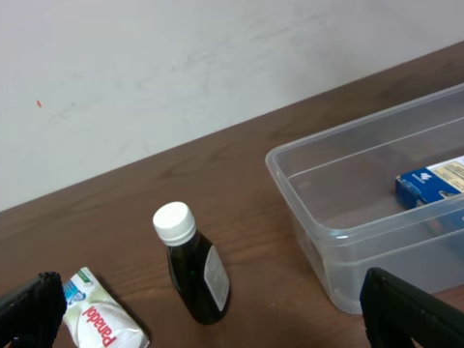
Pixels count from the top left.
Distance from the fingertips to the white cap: 14.4 cm.
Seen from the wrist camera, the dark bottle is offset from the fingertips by 0.4 cm left.
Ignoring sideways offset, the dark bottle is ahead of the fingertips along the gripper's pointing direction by 11.9 cm.
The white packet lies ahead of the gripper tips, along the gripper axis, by 11.8 cm.
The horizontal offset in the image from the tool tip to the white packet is 9.2 cm left.
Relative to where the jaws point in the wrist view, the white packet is 16.8 cm down.
